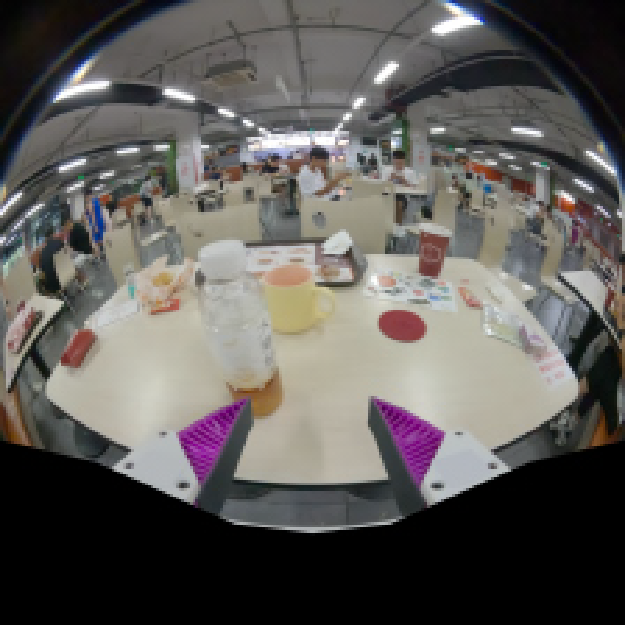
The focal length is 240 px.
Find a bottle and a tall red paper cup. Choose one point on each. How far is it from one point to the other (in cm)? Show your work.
Bottle: pixel (232, 308), depth ≈ 19.3 cm
Tall red paper cup: pixel (433, 238), depth ≈ 51.1 cm
Difference in the image plane ≈ 39.2 cm
Depth difference = 51.1 − 19.3 = 31.8 cm
Distance = √(difference in the image plane² + depth difference²) = √(39.2² + 31.8²) = 50.5 cm
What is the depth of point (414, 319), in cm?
43.1
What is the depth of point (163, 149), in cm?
498.0
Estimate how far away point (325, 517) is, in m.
0.676
